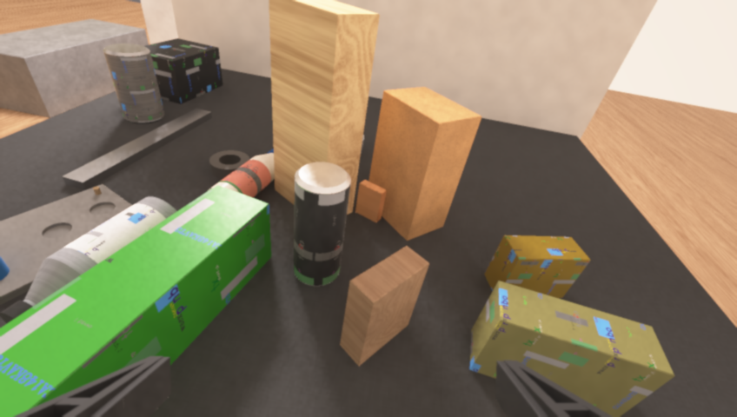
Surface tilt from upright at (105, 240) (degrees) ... 75°
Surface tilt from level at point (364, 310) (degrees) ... 90°
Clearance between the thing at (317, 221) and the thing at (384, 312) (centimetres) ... 6.3 centimetres
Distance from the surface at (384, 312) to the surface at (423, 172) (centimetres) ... 18.1 centimetres
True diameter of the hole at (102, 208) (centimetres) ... 2.7 centimetres
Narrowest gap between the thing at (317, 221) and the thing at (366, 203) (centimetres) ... 9.6 centimetres
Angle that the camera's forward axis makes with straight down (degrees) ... 53°
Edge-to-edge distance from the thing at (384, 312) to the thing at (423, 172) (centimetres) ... 11.6 centimetres
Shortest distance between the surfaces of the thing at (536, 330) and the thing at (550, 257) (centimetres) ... 5.5 centimetres
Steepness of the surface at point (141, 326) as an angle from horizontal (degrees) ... 90°
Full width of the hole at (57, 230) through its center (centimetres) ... 2.7 centimetres
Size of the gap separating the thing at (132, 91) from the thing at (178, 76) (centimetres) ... 5.3 centimetres
